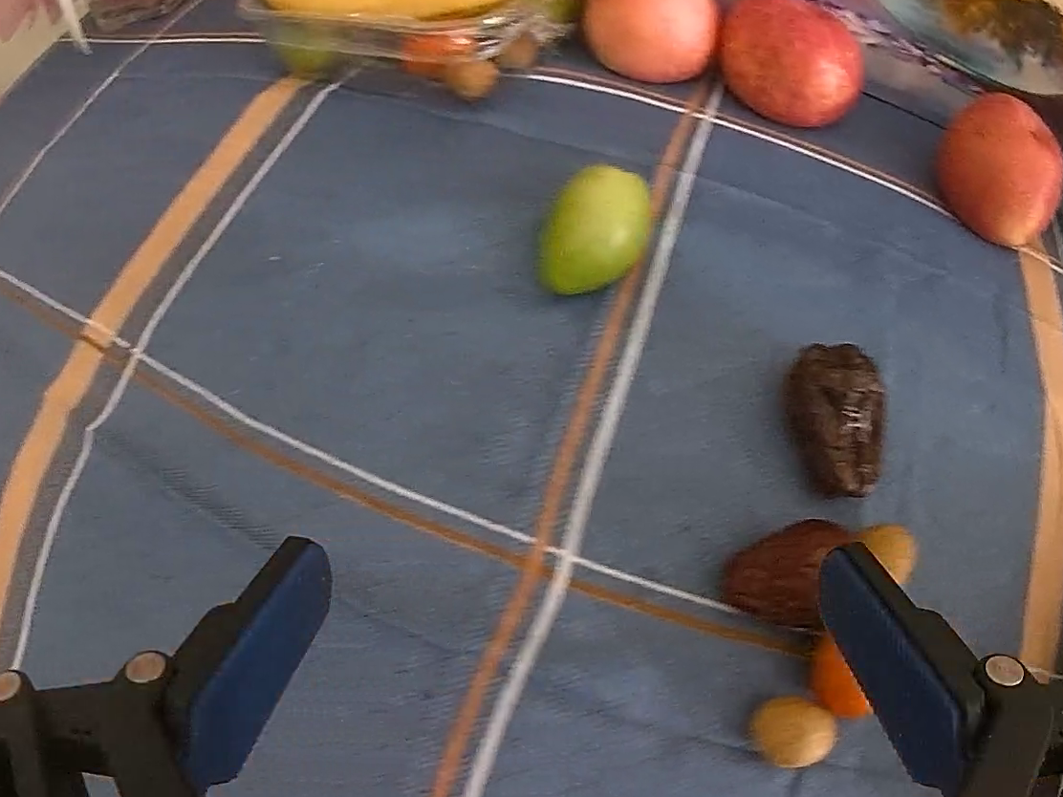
Counting objects from the left edge of the photo, would the small tan longan at x=790, y=730 be counted before the green fruit at x=594, y=238?
no
Suppose scene points in front of the lens get negative z values. Which object's z is the maximum of the two, the small tan longan at x=790, y=730 or the green fruit at x=594, y=238?
the small tan longan
To guide a person at the camera from the green fruit at x=594, y=238 to the small tan longan at x=790, y=730, do I say go right or left?
right
